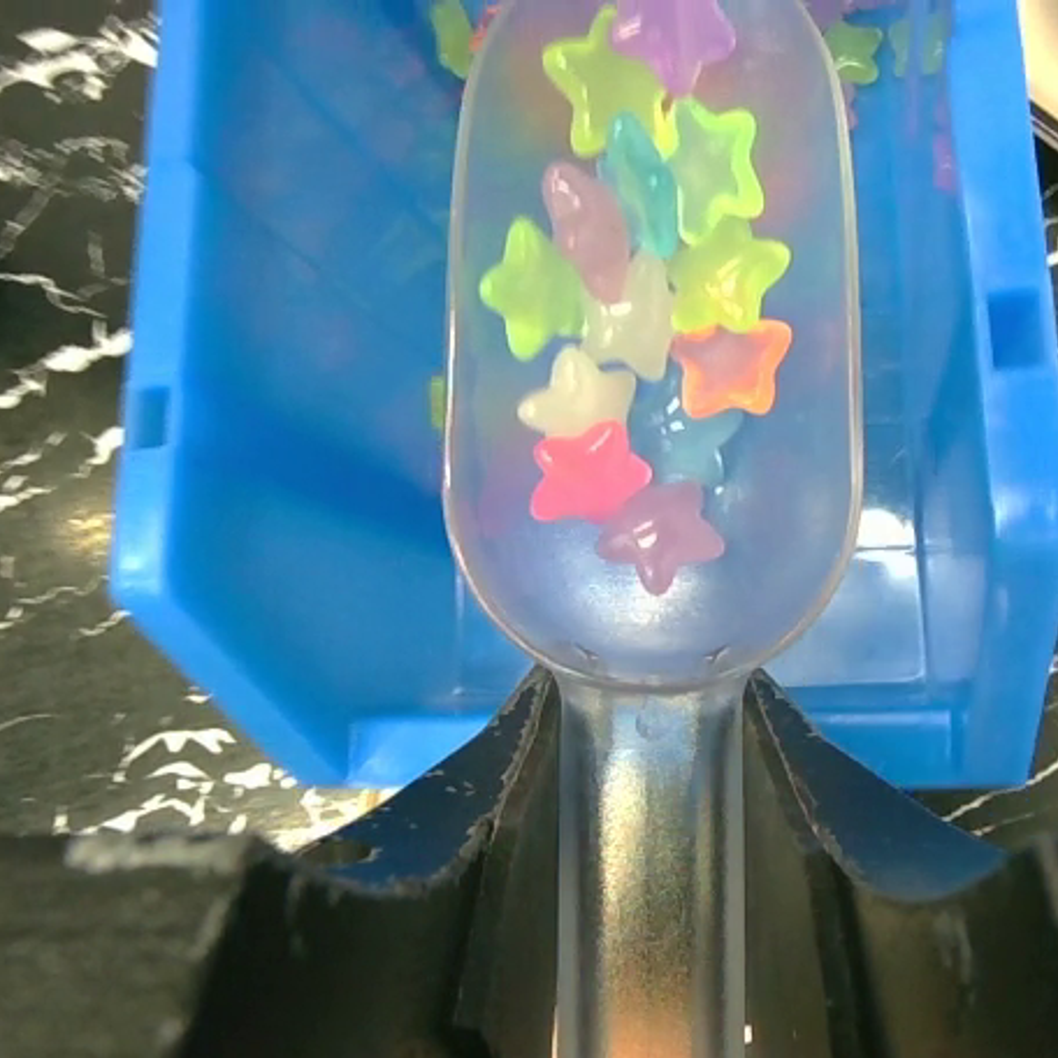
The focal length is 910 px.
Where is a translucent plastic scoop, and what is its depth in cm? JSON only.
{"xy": [650, 481], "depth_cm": 12.5}
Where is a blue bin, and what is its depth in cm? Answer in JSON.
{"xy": [279, 546], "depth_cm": 17.2}
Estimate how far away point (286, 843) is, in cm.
30.3
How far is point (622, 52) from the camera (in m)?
0.129
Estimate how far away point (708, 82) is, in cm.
13.0
